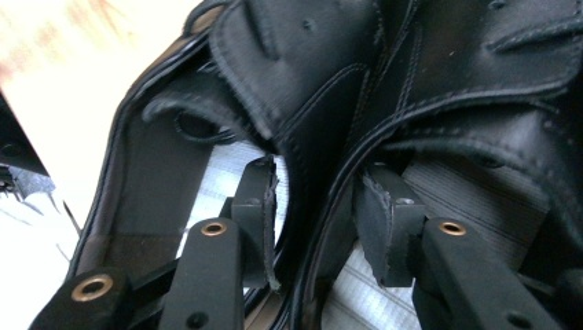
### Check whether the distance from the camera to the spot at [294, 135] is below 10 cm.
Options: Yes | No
Yes

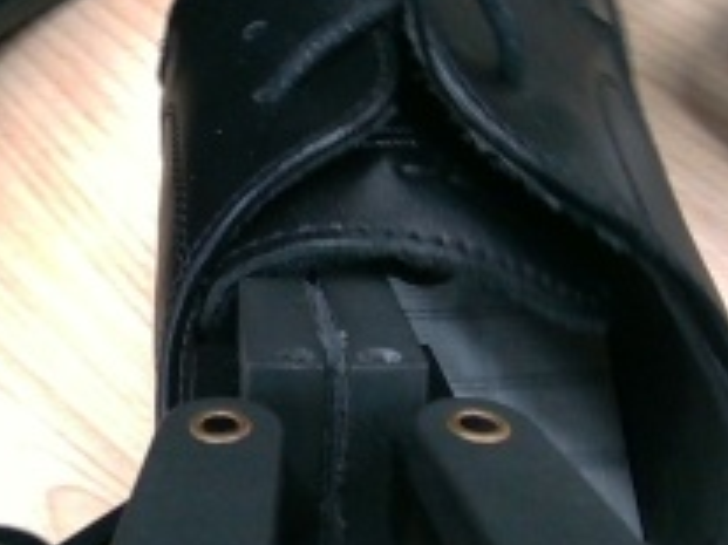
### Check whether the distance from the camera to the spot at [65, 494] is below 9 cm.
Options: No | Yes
No

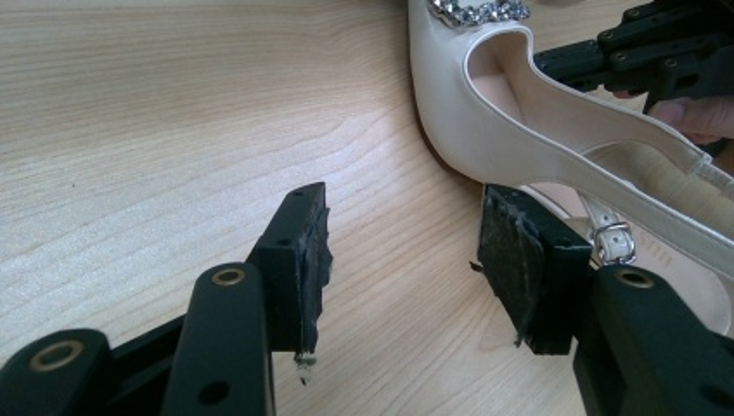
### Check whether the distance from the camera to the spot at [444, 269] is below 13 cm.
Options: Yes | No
No

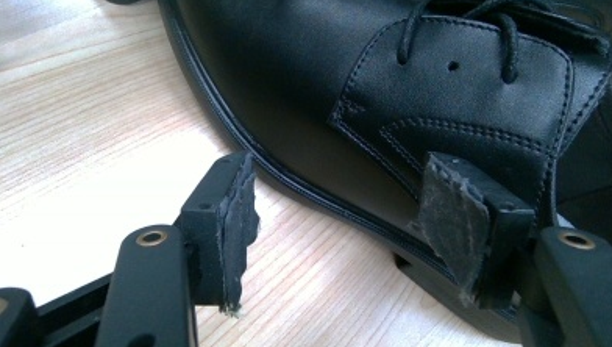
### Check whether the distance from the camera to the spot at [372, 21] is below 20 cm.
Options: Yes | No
Yes

